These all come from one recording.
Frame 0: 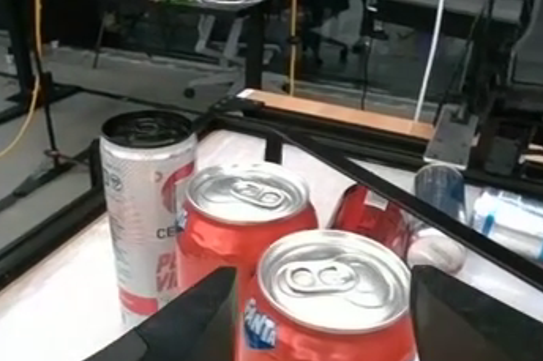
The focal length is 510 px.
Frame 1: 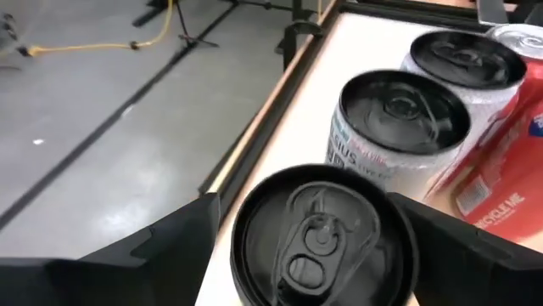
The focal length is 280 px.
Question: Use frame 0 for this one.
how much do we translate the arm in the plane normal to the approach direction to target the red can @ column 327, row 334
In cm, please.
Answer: 0.6 centimetres right and 3.8 centimetres down

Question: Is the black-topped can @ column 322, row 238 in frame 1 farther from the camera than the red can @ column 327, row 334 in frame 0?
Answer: no

